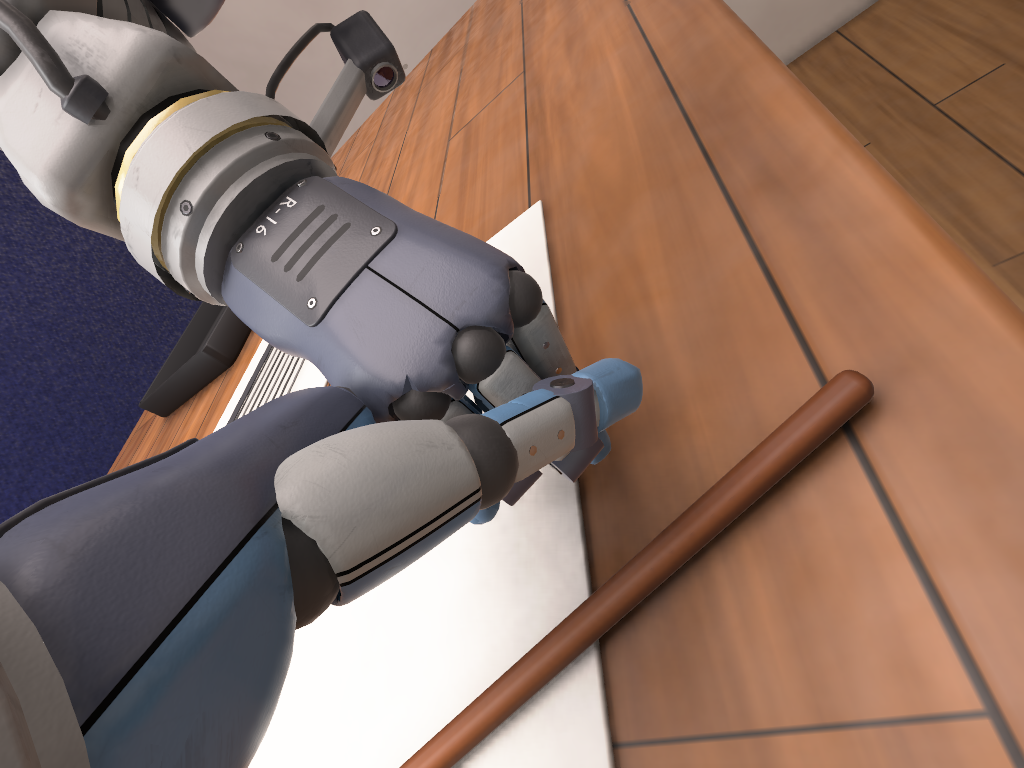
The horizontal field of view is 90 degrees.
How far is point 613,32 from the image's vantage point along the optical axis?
0.42 meters

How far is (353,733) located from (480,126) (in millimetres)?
517

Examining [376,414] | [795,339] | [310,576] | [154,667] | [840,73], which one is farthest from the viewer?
[840,73]

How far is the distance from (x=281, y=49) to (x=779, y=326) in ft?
5.64

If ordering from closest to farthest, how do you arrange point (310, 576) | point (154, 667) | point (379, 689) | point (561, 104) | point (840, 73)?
point (154, 667) → point (310, 576) → point (379, 689) → point (561, 104) → point (840, 73)

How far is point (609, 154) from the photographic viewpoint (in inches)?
12.58

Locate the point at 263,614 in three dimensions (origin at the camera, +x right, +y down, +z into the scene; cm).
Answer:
(-3.0, 2.8, 6.2)

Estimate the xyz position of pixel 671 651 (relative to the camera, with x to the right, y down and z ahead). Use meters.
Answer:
(0.046, 0.077, 0.148)

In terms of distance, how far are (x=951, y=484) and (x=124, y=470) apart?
17.0 centimetres

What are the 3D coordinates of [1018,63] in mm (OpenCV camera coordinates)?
(980, -620, 997)

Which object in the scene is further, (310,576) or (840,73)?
(840,73)

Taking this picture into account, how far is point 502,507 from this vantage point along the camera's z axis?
0.721 ft

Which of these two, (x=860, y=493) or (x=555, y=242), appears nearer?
(x=860, y=493)

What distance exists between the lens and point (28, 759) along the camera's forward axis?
37 millimetres

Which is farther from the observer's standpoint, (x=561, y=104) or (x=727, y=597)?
(x=561, y=104)

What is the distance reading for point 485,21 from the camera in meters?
0.78

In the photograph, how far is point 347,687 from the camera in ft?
0.74

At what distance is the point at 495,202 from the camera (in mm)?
401

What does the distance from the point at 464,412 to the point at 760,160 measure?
190mm

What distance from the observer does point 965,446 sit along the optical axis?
0.416 feet

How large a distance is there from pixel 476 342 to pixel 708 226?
0.516ft

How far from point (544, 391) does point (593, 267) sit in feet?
0.56

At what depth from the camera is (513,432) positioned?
0.332ft
